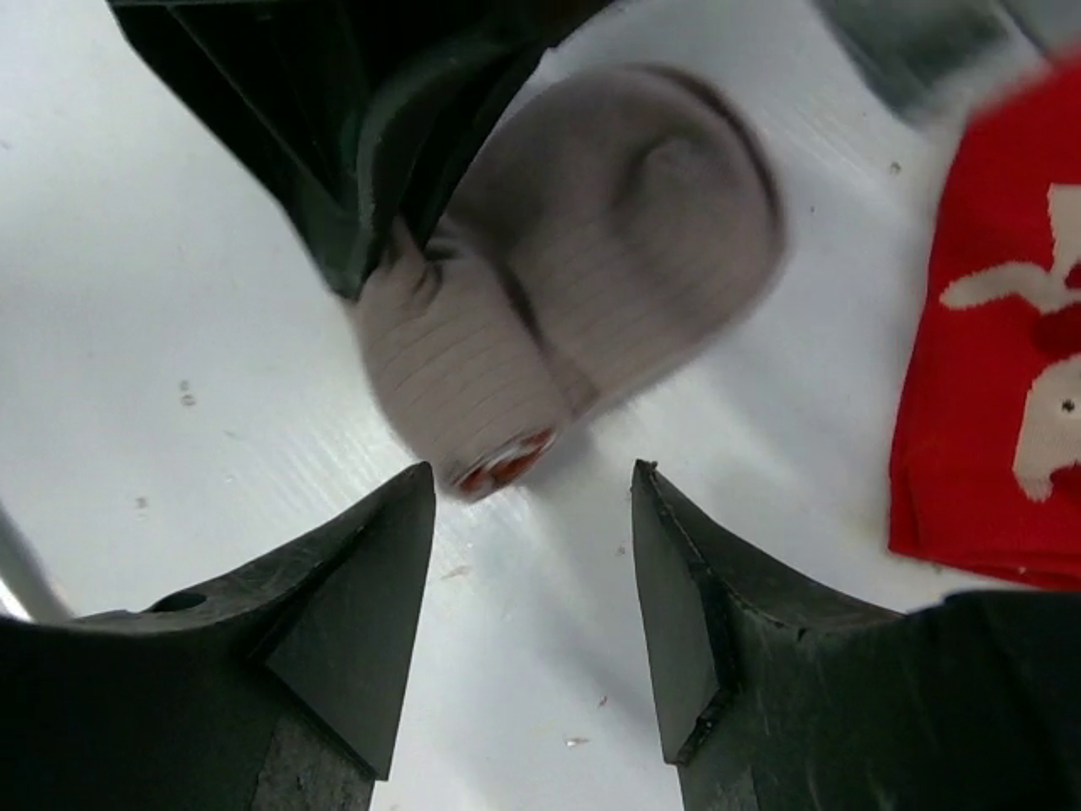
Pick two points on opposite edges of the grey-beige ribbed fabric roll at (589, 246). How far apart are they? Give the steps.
Real size ≈ 12.4 cm
Endpoints: (388, 419), (740, 118)
Size in the image = √((740 − 388)² + (419 − 118)²) = 463 px
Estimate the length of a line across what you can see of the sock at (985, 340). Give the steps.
Real size ≈ 11.3 cm
Endpoints: (985, 112), (985, 573)
Size in the image = 573 − 112 = 461 px
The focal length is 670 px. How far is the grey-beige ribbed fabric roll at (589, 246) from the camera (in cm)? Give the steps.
Depth = focal length × real size ÷ size in the image = 670 × 12.4 ÷ 463 = 17.9 cm
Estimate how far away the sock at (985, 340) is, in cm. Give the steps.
Depth = focal length × real size ÷ size in the image = 670 × 11.3 ÷ 461 = 16.4 cm
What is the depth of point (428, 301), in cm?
16.2
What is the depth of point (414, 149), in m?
0.122
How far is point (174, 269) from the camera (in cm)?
22.0
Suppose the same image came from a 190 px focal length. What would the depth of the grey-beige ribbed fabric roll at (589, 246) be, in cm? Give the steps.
Depth = focal length × real size ÷ size in the image = 190 × 12.4 ÷ 463 = 5.1 cm
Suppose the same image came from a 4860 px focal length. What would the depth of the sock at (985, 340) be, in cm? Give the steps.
Depth = focal length × real size ÷ size in the image = 4860 × 11.3 ÷ 461 = 119.1 cm
